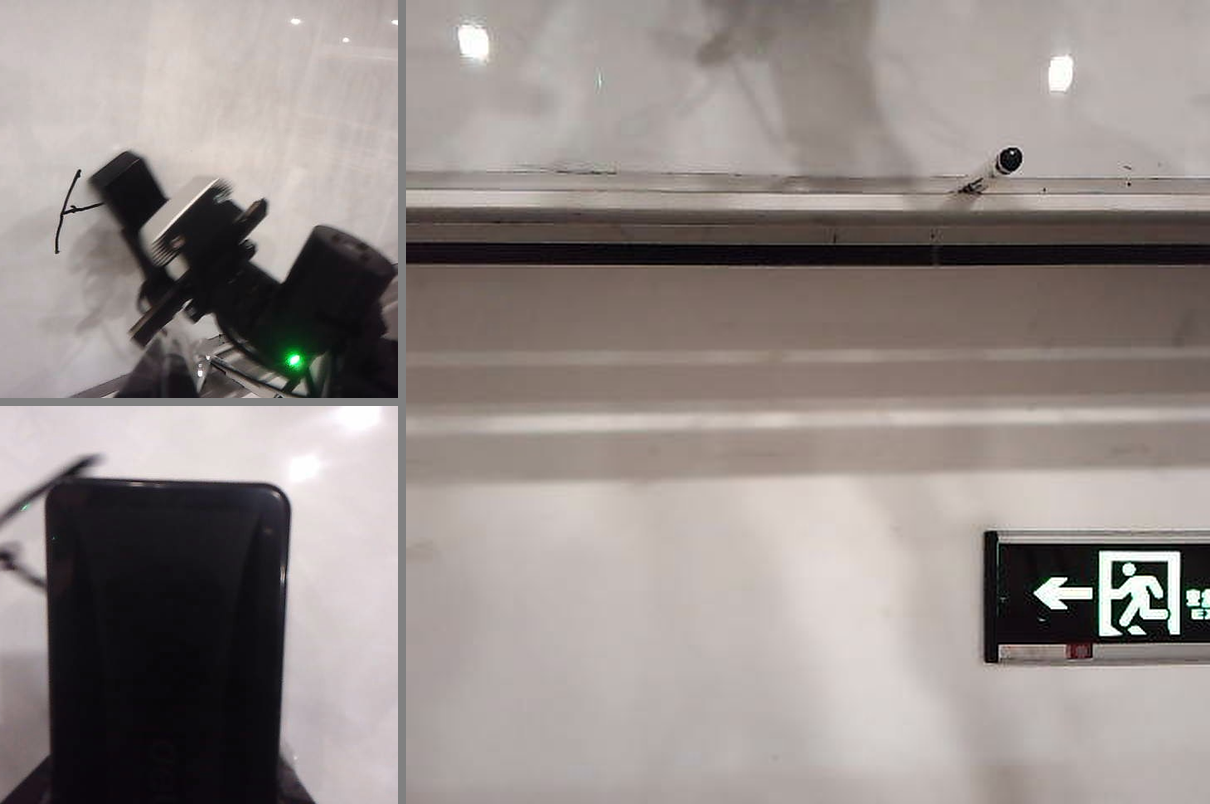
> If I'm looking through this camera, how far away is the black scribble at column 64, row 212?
around 34.2 cm
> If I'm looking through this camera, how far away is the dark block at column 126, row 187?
around 34.4 cm
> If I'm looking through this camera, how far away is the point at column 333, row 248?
around 26.3 cm
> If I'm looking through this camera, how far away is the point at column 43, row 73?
around 29.2 cm
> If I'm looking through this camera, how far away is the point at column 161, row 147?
around 38.1 cm
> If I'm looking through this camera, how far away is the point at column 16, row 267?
around 33.2 cm
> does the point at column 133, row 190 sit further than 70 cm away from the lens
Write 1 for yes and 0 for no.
0
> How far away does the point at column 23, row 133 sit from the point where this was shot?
around 29.8 cm
